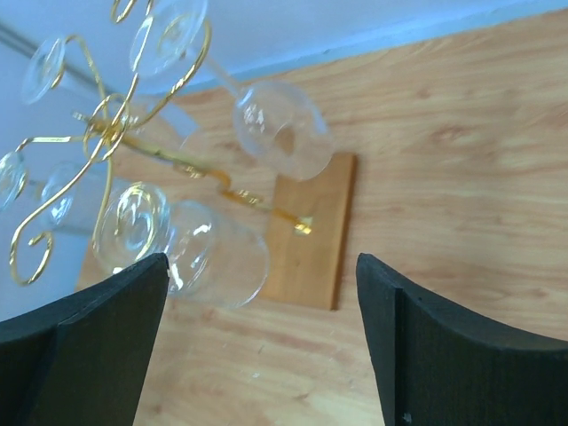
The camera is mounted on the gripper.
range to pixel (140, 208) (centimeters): 22.6
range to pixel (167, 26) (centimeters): 23.7
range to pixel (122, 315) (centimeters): 10.4
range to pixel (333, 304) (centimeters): 47.5
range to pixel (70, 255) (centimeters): 86.4
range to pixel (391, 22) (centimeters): 56.1
